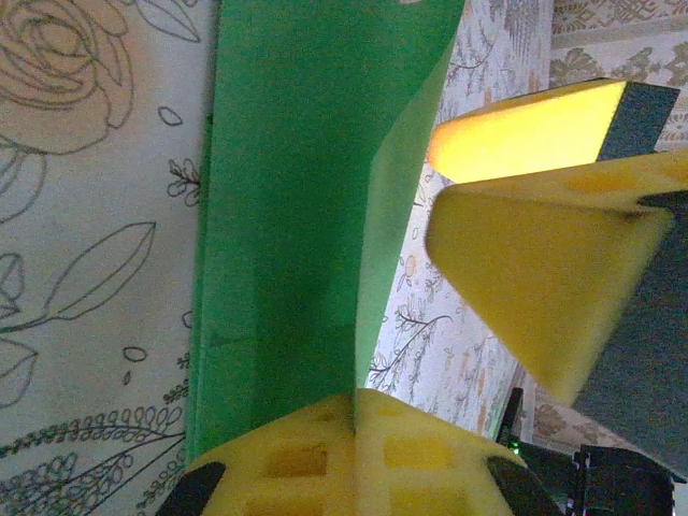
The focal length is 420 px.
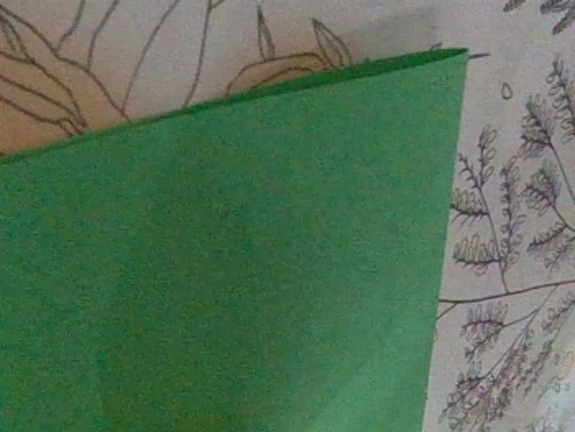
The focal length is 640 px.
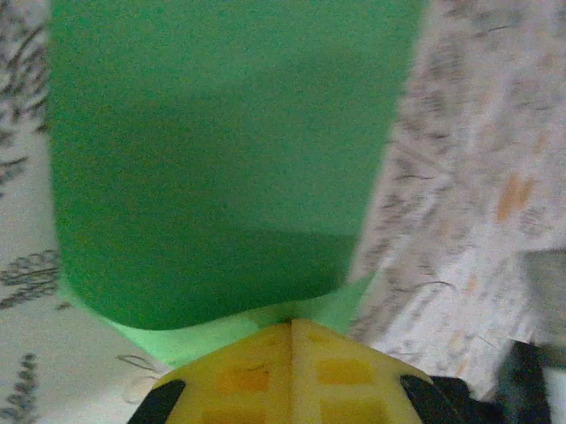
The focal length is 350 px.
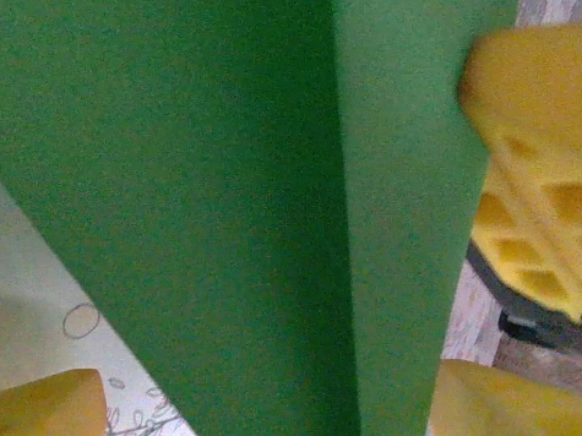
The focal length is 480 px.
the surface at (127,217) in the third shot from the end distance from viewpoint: 2.6 inches
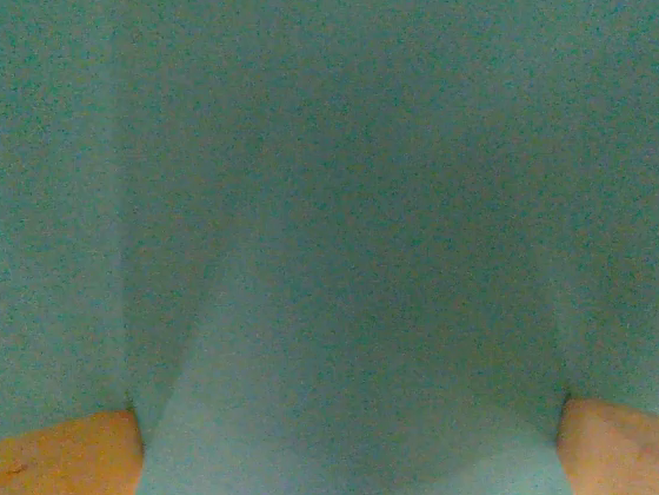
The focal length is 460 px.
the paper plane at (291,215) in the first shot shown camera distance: 3.8 inches
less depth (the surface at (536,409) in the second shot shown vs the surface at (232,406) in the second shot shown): the surface at (232,406) in the second shot shown
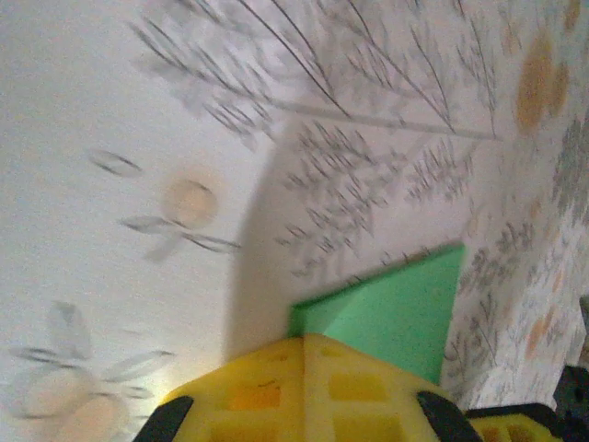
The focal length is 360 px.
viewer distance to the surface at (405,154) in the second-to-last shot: 2.9 inches
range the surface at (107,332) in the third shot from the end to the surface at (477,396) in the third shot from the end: 3.0 inches
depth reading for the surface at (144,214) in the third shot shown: 3.0 inches
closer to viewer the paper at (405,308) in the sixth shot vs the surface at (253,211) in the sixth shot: the surface at (253,211) in the sixth shot
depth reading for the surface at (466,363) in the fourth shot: 3.5 inches
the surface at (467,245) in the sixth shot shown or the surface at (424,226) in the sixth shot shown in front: the surface at (424,226) in the sixth shot shown
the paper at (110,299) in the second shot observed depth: 2.6 inches
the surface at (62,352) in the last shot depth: 2.2 inches
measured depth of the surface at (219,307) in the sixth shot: 3.0 inches
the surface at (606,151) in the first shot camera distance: 5.5 inches
